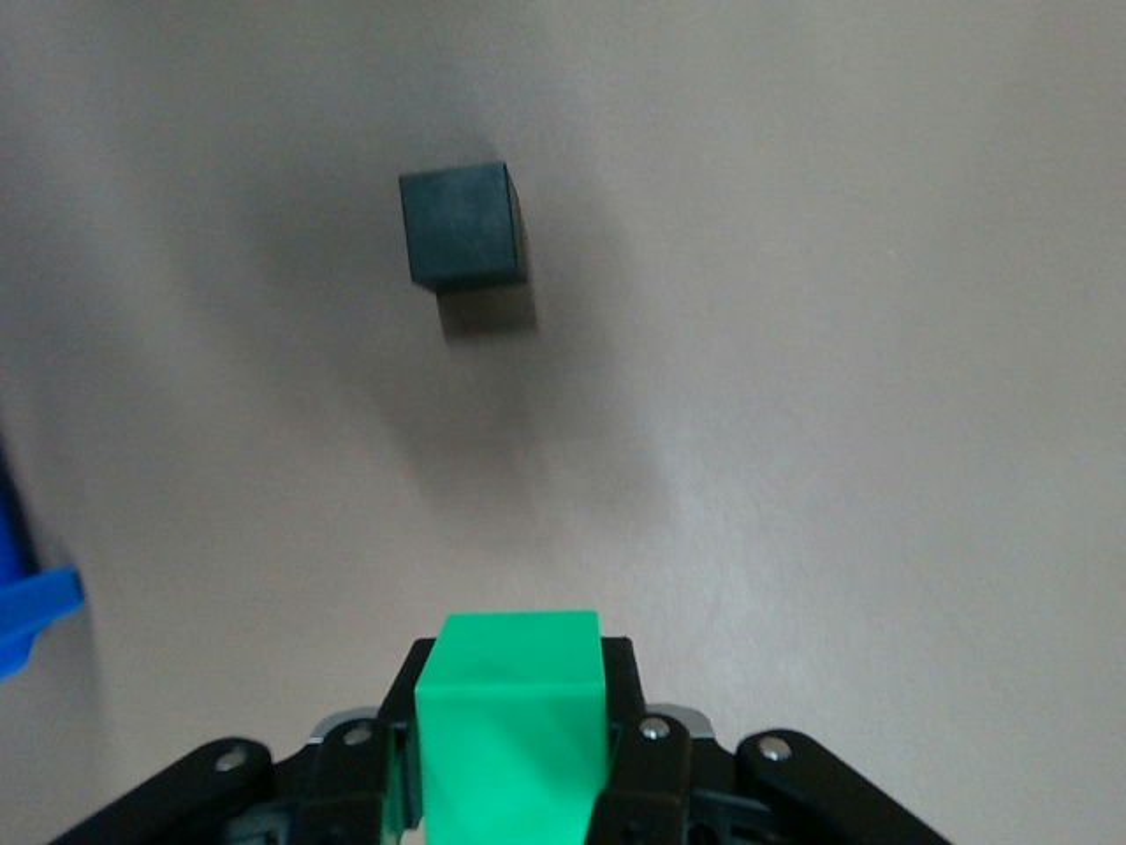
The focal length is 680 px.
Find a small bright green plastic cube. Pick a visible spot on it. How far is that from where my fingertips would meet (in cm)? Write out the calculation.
Where the fingertips would meet: at (522, 673), depth ≈ 16.4 cm
Small bright green plastic cube: at (511, 694), depth ≈ 12.3 cm
Ahead = object depth - fingertip depth = 12.3 - 16.4 = -4.1 cm
Right of the fingertips ≈ 0.1 cm
Down from the fingertips ≈ -1.1 cm
Straight-line distance = sqrt(ahead^2 + right^2 + down^2) = sqrt((-4.1)^2 + 0.1^2 + (-1.1)^2) = 4.2 cm
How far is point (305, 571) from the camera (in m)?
0.256
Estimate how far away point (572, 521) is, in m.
0.251
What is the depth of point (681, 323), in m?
0.244
